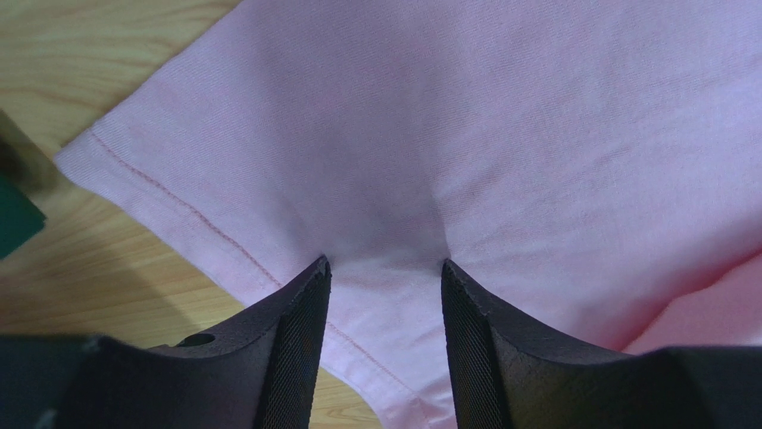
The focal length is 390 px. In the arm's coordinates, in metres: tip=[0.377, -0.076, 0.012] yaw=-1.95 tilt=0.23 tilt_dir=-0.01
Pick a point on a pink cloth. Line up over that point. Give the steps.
Pink cloth: pixel (520, 137)
Going straight down, the gripper lands at: (384, 264)
Error right in the image ≈ 0.040 m
Error up in the image ≈ 0.057 m
Image right, in the arm's axes = (cos(yaw), sin(yaw)) = (cos(-1.95), sin(-1.95)) = (-0.370, -0.929)
Image up, in the arm's axes = (-sin(yaw), cos(yaw)) = (0.929, -0.370)
Move = error right · image right + error up · image up = 0.040 · (-0.370, -0.929) + 0.057 · (0.929, -0.370) = (0.038, -0.058) m
Target = tip + move = (0.377, -0.076) + (0.038, -0.058) = (0.415, -0.134) m
Distance to move = √(0.038² + (-0.058)²) = 0.069 m
Lined up before moving (within 0.02 m)? 0.069 ≥ 0.02, so no
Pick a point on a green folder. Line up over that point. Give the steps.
Green folder: pixel (22, 218)
Going straight down, the gripper lands at: (384, 264)
Error right in the image ≈ -0.115 m
Error up in the image ≈ 0.031 m
Image right, in the arm's axes = (cos(yaw), sin(yaw)) = (cos(-1.95), sin(-1.95)) = (-0.370, -0.929)
Image up, in the arm's axes = (-sin(yaw), cos(yaw)) = (0.929, -0.370)
Move = error right · image right + error up · image up = -0.115 · (-0.370, -0.929) + 0.031 · (0.929, -0.370) = (0.071, 0.095) m
Target = tip + move = (0.377, -0.076) + (0.071, 0.095) = (0.448, 0.019) m
Distance to move = √(0.071² + 0.095²) = 0.119 m
Lined up before moving (within 0.02 m)? 0.119 ≥ 0.02, so no
